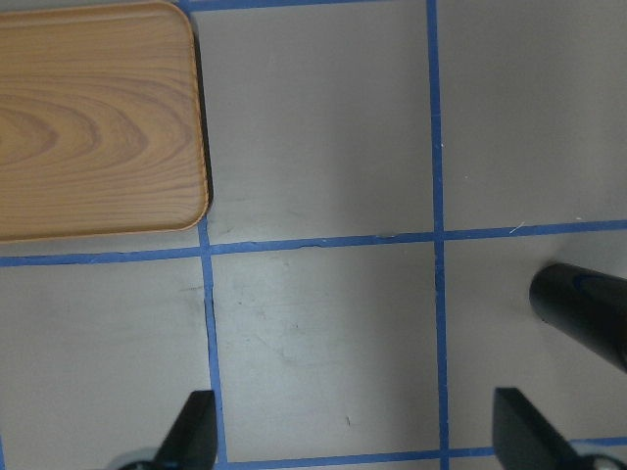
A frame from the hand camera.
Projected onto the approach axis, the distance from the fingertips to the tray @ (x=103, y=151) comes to 12 in.
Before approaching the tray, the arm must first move 9 in left and 4 in up.
